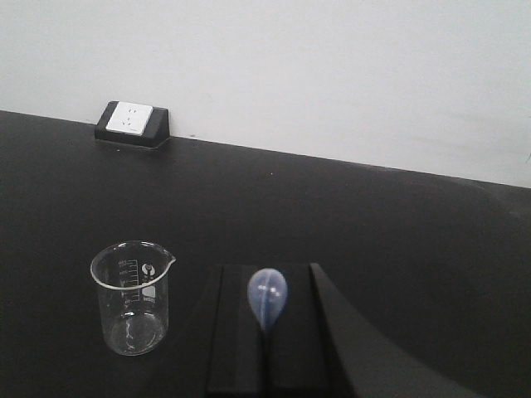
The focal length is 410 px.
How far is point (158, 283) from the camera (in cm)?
40.0
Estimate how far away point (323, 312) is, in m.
0.094
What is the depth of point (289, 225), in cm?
68.2
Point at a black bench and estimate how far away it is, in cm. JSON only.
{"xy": [372, 233], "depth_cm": 67.9}
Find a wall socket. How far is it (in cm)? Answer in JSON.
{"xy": [133, 122], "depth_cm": 93.9}
